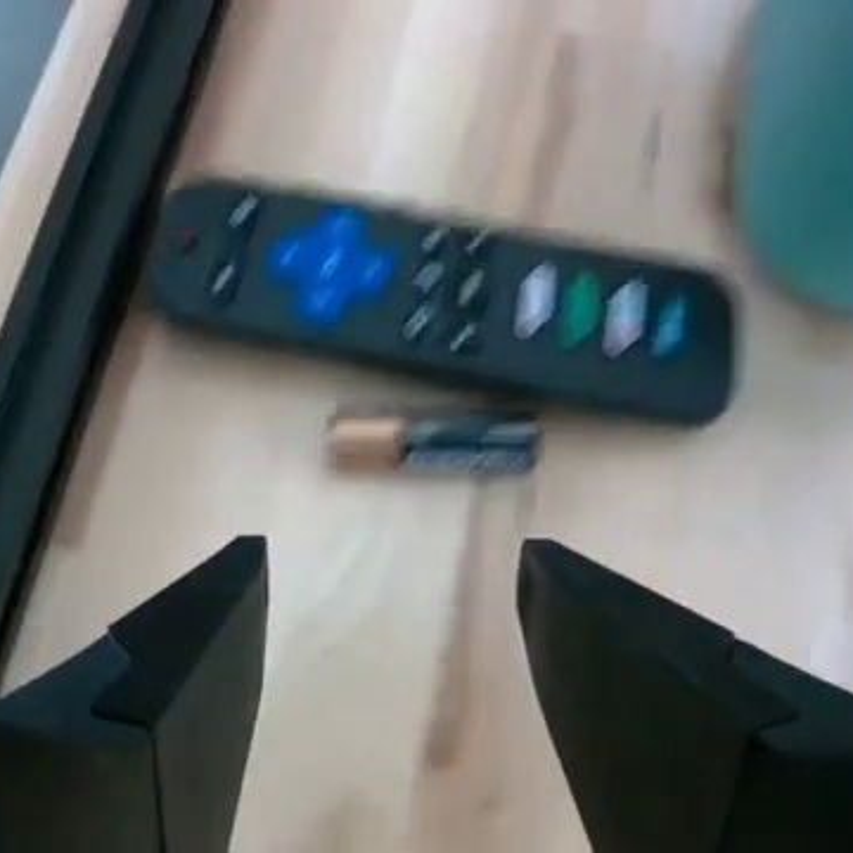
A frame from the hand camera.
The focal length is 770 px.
Which is closer to the end-of-arm tool, the black frame rail seen at (x=24, y=422) or the Duracell battery seen at (x=472, y=441)?
[1] the Duracell battery [2] the black frame rail
Answer: 1
so is the black remote seen at (x=446, y=299) left of the tool tip or what
[1] Yes [2] No
Answer: 2
how far is the black remote seen at (x=446, y=299) in front of gripper along the direction its pointing
[1] 35.5 centimetres [2] 13.1 centimetres [3] 21.5 centimetres [4] 7.9 centimetres
Answer: 4
